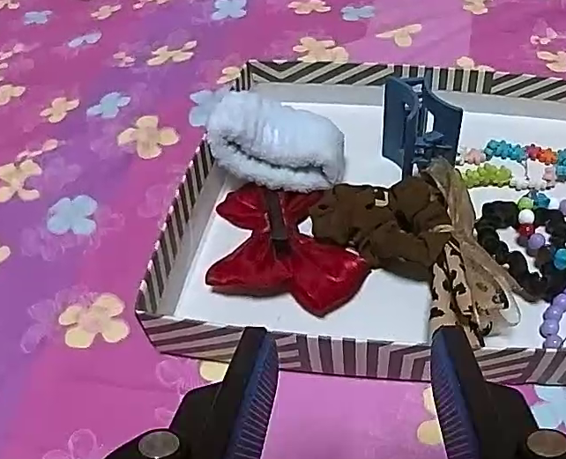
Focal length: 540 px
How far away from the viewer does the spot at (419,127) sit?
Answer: about 31 centimeters
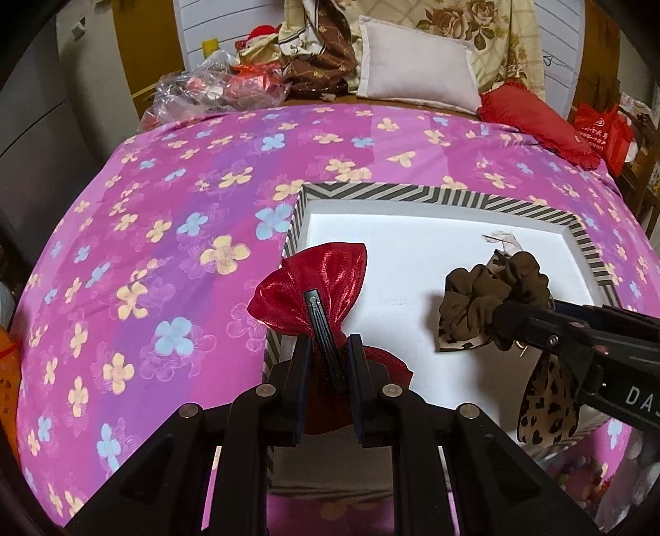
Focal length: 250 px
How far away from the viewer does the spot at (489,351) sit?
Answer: about 15 centimeters
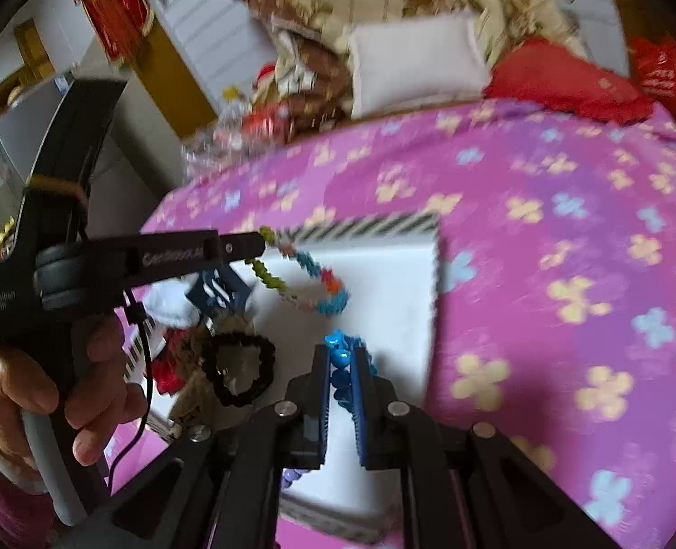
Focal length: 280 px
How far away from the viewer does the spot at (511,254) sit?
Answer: about 19 centimeters
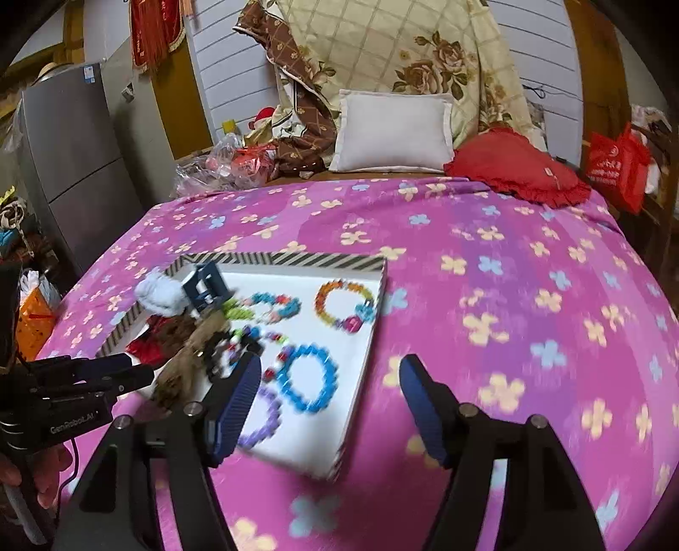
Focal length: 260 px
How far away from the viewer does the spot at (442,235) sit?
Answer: about 36 centimeters
